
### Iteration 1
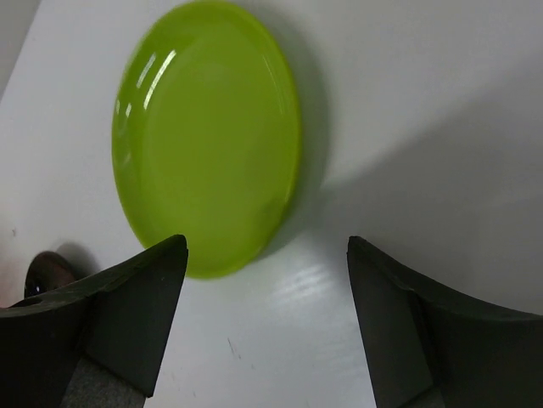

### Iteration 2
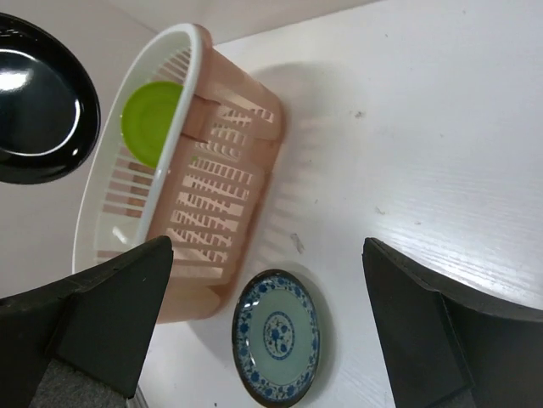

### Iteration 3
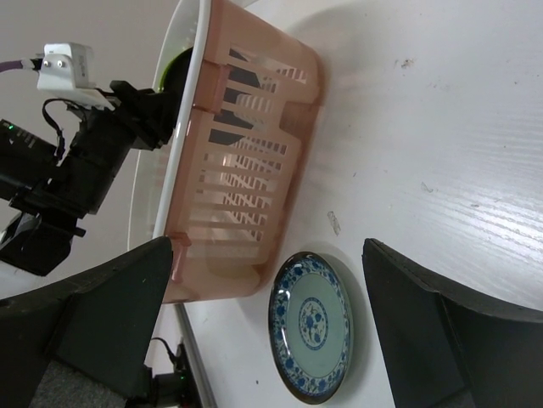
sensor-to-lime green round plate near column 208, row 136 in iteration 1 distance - 0.189 m.
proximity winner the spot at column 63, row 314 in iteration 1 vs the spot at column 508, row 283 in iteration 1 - The spot at column 63, row 314 in iteration 1.
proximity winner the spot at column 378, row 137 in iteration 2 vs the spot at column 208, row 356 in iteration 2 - The spot at column 378, row 137 in iteration 2.
